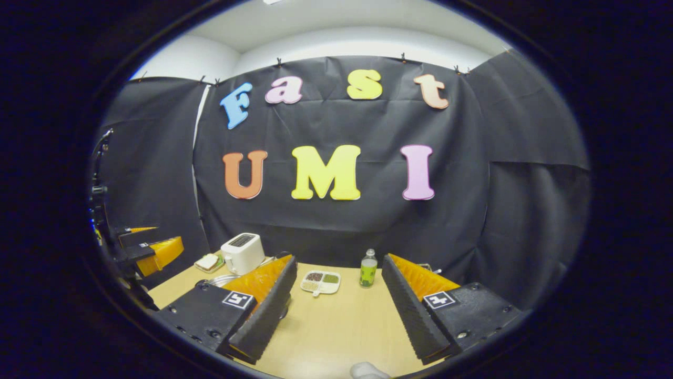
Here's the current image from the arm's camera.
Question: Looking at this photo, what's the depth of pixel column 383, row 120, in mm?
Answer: 786 millimetres

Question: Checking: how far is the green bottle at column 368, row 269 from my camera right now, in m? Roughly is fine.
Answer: 0.57 metres

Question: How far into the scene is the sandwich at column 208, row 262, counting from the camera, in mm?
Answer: 587 millimetres

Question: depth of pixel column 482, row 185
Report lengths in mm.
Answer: 702 millimetres

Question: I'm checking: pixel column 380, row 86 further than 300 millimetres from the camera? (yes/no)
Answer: yes

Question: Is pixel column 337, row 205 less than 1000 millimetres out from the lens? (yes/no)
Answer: yes

